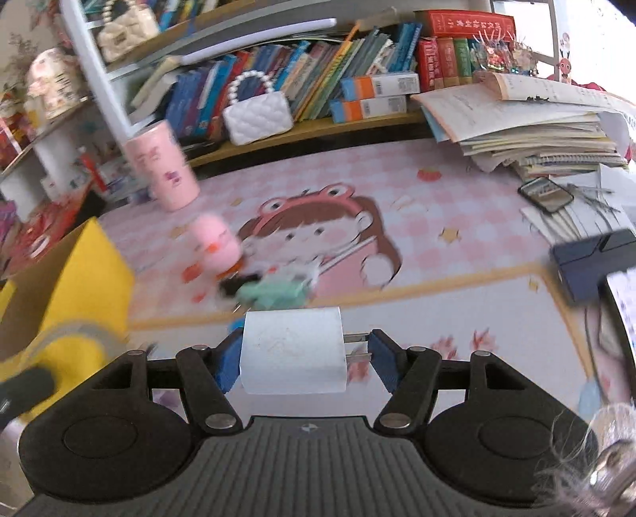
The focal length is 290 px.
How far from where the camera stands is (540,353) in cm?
18.5

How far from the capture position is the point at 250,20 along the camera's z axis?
471 millimetres

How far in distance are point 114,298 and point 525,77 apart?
653 millimetres

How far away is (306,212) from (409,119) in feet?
0.974

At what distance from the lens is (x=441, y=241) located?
30.5 cm

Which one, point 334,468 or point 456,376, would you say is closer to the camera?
point 334,468

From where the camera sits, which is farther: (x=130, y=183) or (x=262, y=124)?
(x=130, y=183)

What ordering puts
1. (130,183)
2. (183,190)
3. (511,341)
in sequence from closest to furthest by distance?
(511,341) → (183,190) → (130,183)

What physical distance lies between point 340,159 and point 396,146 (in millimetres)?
107

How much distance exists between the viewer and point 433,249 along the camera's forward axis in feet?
0.987

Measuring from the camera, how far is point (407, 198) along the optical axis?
37.5 cm

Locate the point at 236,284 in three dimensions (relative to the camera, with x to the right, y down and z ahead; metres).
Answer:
(-0.076, 0.023, 0.316)

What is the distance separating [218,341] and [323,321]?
0.193 meters

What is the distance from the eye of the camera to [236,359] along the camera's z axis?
0.114 metres

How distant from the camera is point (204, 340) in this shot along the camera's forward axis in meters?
0.289

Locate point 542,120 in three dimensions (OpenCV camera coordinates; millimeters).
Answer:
(313, -191, 266)

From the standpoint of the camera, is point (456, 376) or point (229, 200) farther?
point (229, 200)

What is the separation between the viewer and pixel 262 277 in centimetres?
31.7

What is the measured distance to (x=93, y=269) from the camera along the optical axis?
298 millimetres

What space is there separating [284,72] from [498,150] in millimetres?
421

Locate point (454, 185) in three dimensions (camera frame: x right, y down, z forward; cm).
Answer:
(20.7, -10.9, 37.1)

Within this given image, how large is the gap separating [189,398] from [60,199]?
3.274 ft

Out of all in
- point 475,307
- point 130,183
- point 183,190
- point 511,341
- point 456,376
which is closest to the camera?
point 456,376
